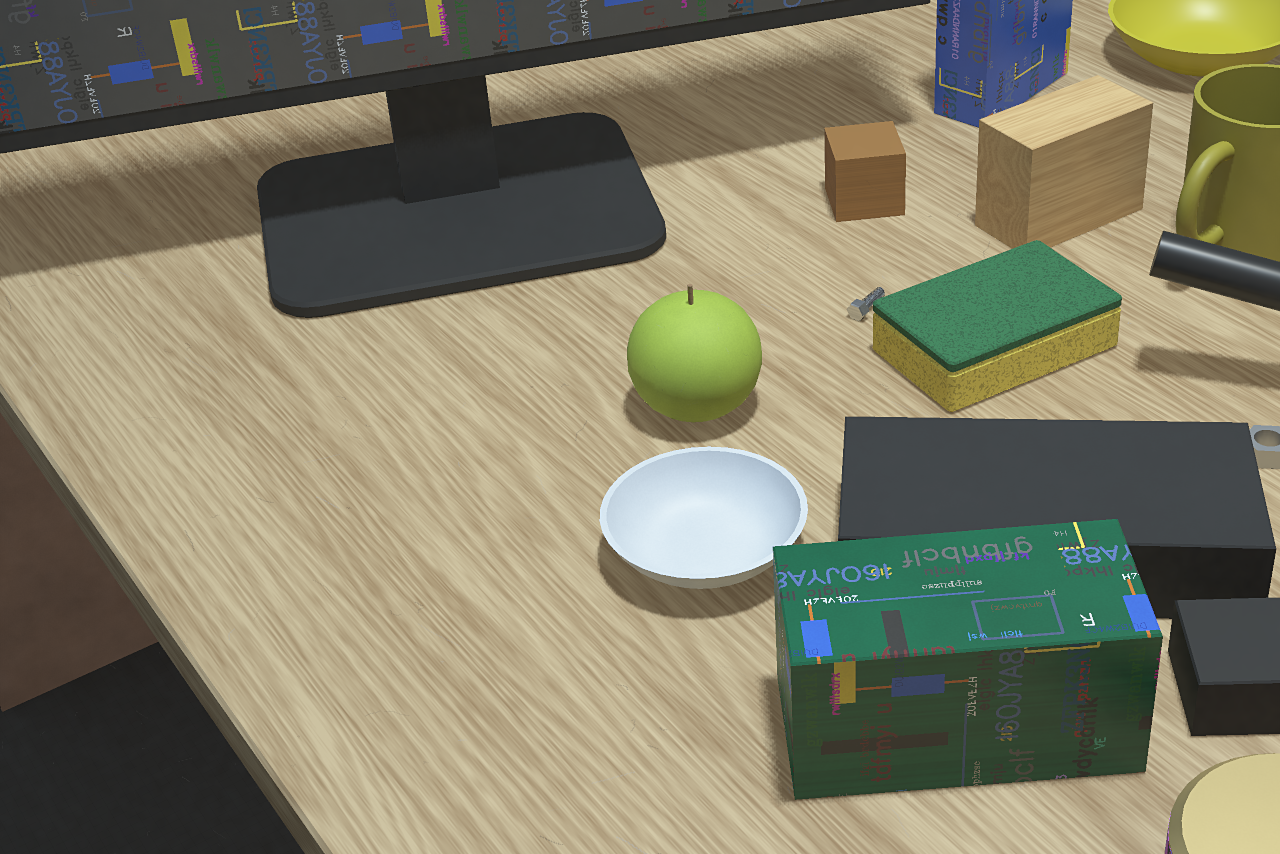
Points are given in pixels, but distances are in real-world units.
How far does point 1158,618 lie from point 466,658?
287 millimetres

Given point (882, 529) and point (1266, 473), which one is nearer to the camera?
point (882, 529)

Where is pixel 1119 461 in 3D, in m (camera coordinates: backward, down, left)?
(-0.804, 0.015, -0.203)

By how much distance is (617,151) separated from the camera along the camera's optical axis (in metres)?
1.120

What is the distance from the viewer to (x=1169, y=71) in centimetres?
117.4

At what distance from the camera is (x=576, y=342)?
978 millimetres

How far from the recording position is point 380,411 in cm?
94.1

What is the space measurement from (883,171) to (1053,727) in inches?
16.67

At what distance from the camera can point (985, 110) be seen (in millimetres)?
1122

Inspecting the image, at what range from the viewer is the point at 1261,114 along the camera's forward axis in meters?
1.002

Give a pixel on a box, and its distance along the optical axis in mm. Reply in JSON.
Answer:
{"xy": [1070, 475], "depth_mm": 798}

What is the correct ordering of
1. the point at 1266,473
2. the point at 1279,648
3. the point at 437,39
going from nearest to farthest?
the point at 1279,648 → the point at 1266,473 → the point at 437,39

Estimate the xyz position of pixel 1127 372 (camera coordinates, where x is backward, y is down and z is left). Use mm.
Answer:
(-923, -27, -237)

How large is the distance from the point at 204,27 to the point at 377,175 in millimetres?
158

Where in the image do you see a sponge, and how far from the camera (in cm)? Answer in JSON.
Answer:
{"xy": [995, 324], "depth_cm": 91.1}

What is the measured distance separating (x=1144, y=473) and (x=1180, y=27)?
1.690 ft

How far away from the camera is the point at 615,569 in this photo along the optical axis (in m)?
0.832

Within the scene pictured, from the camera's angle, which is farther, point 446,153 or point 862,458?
point 446,153

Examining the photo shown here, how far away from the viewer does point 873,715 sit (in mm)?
692
